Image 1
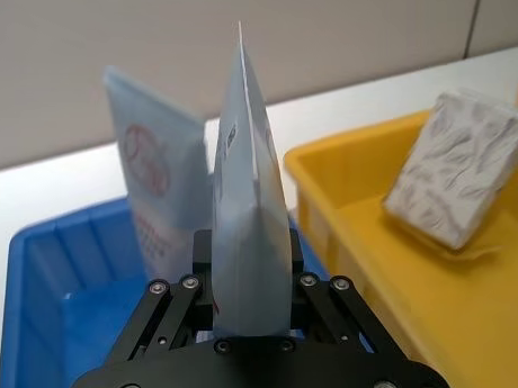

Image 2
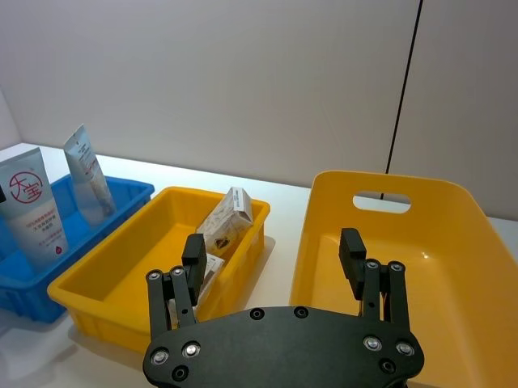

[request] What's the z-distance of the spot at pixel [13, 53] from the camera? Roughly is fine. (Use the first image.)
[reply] Approximately 39 cm.
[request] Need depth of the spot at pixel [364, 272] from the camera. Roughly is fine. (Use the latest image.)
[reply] The depth is 15 cm.
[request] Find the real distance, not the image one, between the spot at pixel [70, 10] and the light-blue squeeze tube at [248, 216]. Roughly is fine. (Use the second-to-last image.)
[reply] The distance is about 36 cm.
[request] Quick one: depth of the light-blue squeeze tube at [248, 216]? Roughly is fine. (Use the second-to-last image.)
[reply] Depth: 12 cm.
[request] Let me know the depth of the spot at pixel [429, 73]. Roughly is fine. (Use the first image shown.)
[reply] That's 61 cm.
